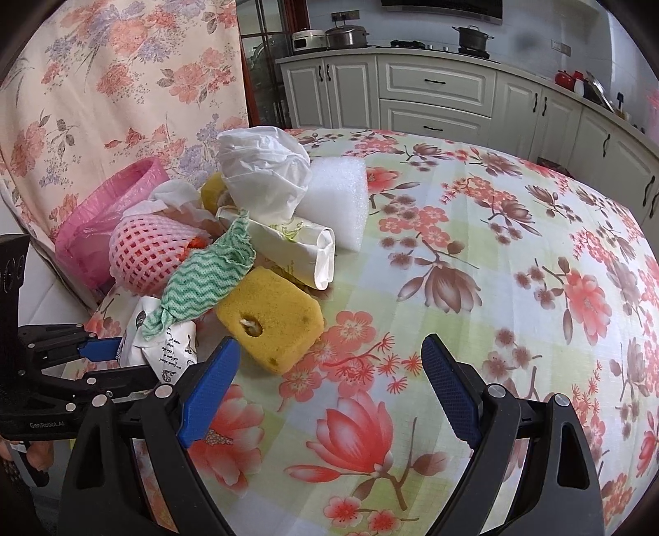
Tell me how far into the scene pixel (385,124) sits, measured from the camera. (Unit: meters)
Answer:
1.50 meters
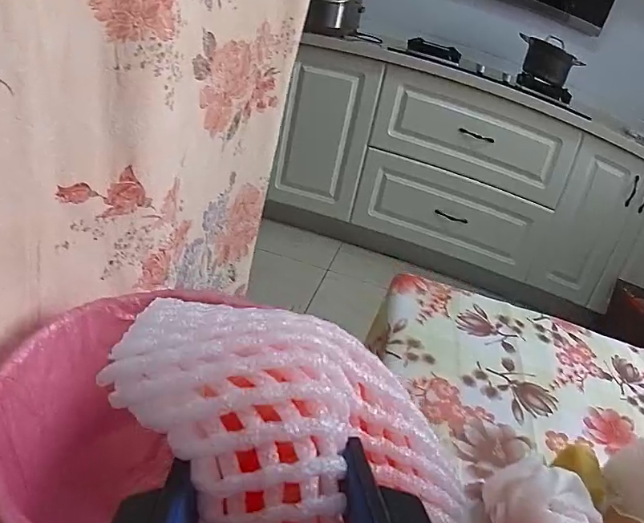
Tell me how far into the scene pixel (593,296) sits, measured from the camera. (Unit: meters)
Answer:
1.80 meters
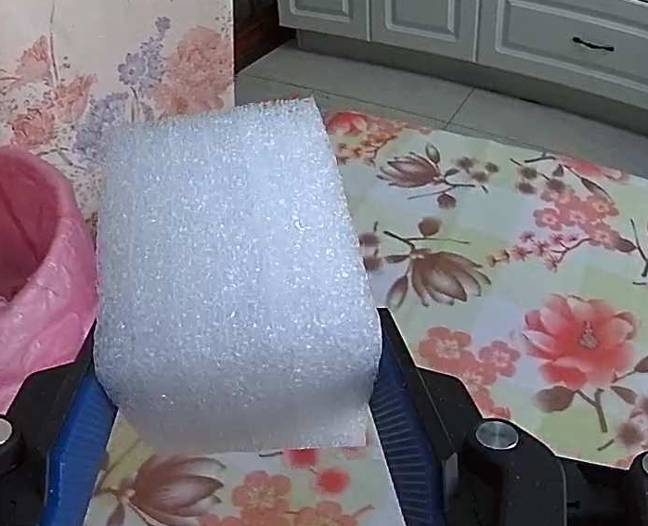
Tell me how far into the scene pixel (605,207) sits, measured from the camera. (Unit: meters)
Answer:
0.41 meters
